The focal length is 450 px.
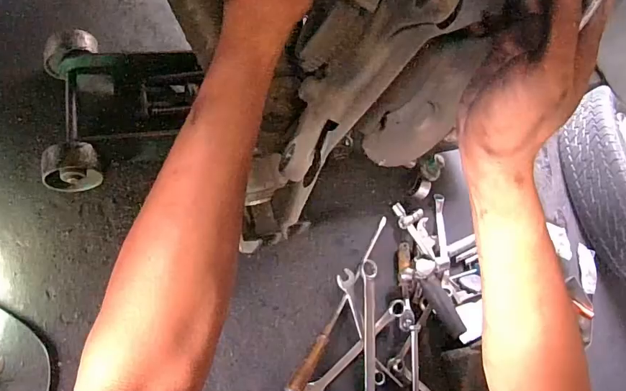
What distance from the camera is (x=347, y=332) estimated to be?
2.476ft

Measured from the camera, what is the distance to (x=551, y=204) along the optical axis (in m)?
1.321

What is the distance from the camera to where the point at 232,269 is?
284 mm

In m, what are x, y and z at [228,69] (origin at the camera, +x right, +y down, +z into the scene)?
(-0.050, -0.076, 0.257)

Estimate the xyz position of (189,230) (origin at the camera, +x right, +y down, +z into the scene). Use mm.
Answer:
(-72, 21, 254)

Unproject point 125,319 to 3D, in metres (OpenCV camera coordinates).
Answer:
(-0.108, 0.076, 0.239)

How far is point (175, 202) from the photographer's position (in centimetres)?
25.5

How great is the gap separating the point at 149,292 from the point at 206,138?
9.8 centimetres

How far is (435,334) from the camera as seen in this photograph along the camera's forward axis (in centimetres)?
86.2

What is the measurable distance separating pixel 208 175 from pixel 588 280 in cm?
142.7

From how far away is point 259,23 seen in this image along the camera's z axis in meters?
0.253

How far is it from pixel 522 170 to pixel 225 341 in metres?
0.542

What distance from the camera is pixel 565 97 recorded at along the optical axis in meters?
0.198

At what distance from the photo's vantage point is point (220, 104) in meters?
0.257

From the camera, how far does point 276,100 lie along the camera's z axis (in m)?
0.368
